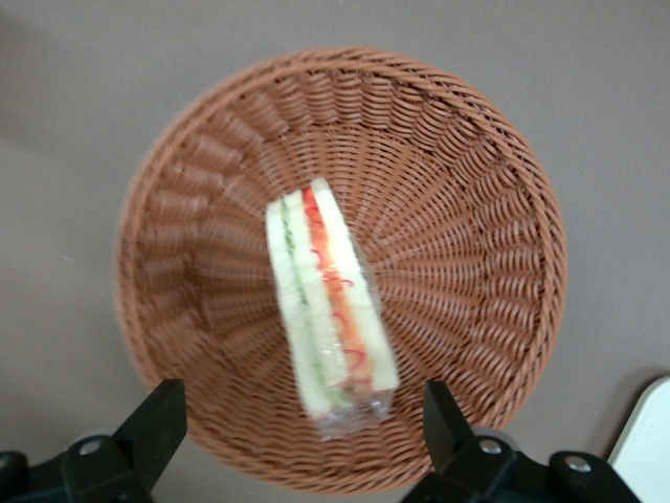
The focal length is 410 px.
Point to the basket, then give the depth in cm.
(471,210), 30 centimetres
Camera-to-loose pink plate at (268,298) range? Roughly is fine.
Not in frame
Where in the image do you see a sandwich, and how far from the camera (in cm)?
(326,304), 21 centimetres
